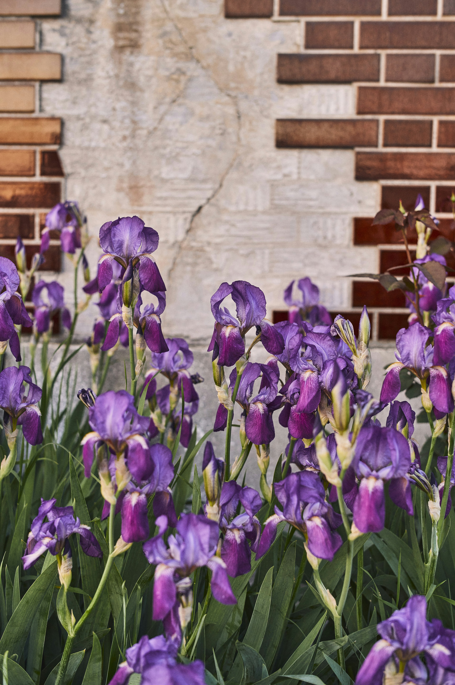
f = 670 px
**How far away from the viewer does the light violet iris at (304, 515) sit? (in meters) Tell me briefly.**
Around 0.71 meters.

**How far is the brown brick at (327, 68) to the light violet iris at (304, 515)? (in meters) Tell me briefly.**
Around 1.30 meters, point to point.

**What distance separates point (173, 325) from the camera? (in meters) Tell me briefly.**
Maybe 1.75 meters.

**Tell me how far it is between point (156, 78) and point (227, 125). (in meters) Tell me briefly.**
0.21 meters or so.

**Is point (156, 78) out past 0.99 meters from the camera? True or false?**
true

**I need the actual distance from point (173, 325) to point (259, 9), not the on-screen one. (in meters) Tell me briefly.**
Roughly 0.81 meters in a straight line.

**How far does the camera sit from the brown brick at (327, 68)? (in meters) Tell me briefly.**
Looks like 1.67 meters.

